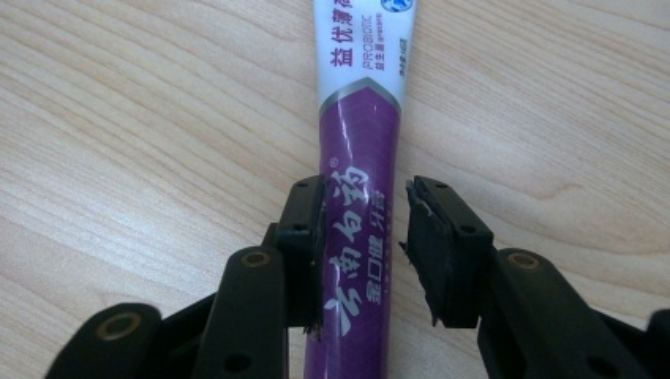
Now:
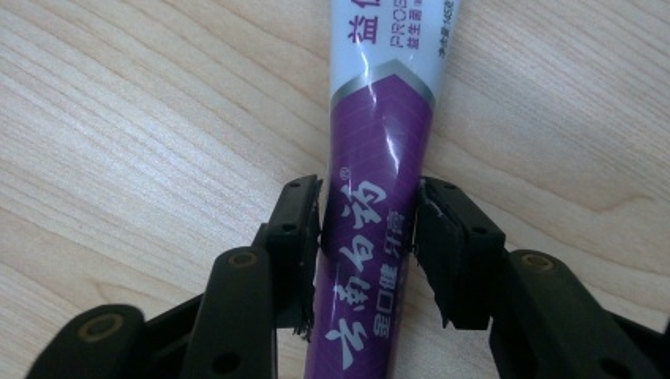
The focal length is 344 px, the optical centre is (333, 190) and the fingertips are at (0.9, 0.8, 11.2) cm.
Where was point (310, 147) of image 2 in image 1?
[302, 157]
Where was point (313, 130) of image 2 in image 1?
[304, 143]
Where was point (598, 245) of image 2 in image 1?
[547, 228]
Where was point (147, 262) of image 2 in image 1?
[153, 269]
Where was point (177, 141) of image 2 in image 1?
[186, 156]
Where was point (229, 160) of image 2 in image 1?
[232, 170]
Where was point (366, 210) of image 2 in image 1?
[353, 190]
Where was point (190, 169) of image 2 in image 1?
[197, 180]
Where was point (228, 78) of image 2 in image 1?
[232, 104]
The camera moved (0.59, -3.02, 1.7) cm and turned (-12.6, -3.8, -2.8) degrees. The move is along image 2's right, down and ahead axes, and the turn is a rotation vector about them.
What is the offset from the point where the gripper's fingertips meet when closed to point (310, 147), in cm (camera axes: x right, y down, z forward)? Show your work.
In image 1: (302, 157)
Lens distortion: small
Corrected for the turn = (302, 157) rotated by (12.6, 3.8, 2.8) degrees = (328, 77)
Shift in y = 77 - 147 = -70 px
Pixels from centre = 77 - 190 = -113 px
Depth = (focal length * move down - pixels from centre * move ahead) / shift = (344 * (-3.02) - (-113) * 1.7) / (-70) = (-1038.88 - (-192.1)) / (-70) = -846.78 / (-70) = 12.1 cm
Right of the camera = (x - centre x) * depth / focal length = (310 - 333) * 12.1 / 344 = -0.8 cm
Down from the camera = (y - centre y) * depth / focal length = (147 - 190) * 12.1 / 344 = -1.5 cm
Offset = (right, down, depth) - fingertips = (-0.8, -1.5, 12.1) - (0.9, 0.8, 11.2) = (-1.7, -2.3, 0.9) cm
Between the fingers? no
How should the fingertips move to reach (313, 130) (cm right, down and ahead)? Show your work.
In image 1: (304, 143)
Lens distortion: small
Corrected for the turn = (304, 143) rotated by (12.6, 3.8, 2.8) degrees = (330, 62)
Shift in y = 62 - 130 = -68 px
Pixels from centre = 62 - 190 = -128 px
Depth = (focal length * move down - pixels from centre * move ahead) / shift = (344 * (-3.02) - (-128) * 1.7) / (-68) = (-1038.88 - (-217.6)) / (-68) = -821.28 / (-68) = 12.1 cm
Right of the camera = (x - centre x) * depth / focal length = (313 - 333) * 12.1 / 344 = -0.7 cm
Down from the camera = (y - centre y) * depth / focal length = (130 - 190) * 12.1 / 344 = -2.1 cm
Offset = (right, down, depth) - fingertips = (-0.7, -2.1, 12.1) - (0.9, 0.8, 11.2) = (-1.6, -2.9, 0.9) cm
Between the fingers? no
